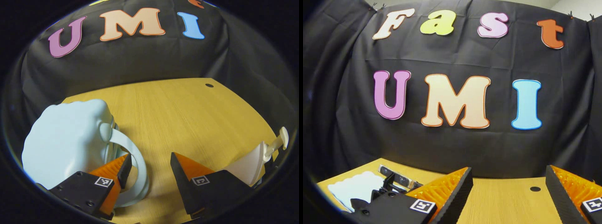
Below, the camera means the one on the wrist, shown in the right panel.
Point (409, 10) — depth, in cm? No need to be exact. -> The depth is 89 centimeters.
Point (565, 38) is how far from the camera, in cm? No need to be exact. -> Approximately 67 centimeters.
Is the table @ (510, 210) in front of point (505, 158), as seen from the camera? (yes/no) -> Yes.
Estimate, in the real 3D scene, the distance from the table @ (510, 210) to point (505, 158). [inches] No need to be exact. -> Approximately 13 inches.
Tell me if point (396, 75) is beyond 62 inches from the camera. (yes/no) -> No.
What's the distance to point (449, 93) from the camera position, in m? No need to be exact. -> 0.79 meters.
